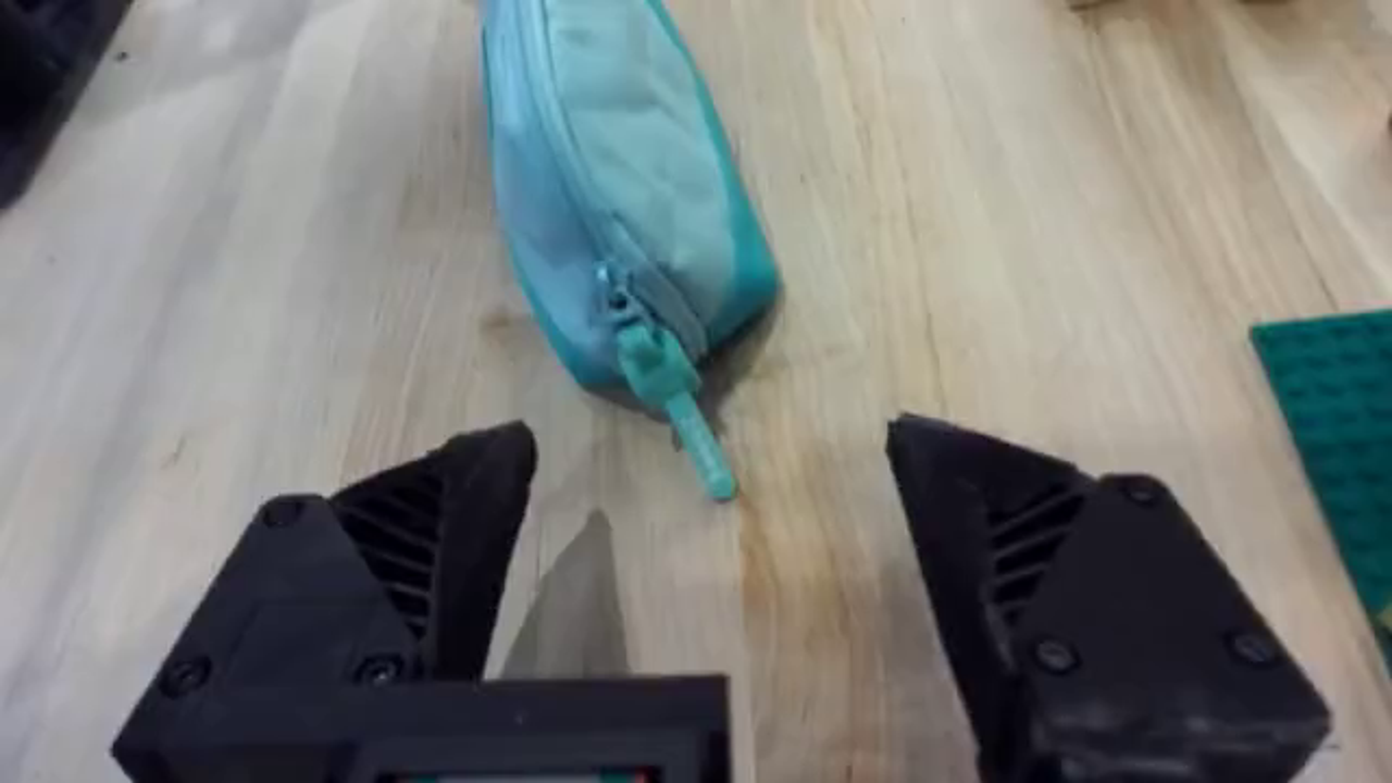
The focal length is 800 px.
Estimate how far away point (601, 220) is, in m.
0.20
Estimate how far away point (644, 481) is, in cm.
24.1
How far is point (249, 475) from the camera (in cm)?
28.4
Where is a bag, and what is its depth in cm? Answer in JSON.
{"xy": [631, 225], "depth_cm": 20.5}
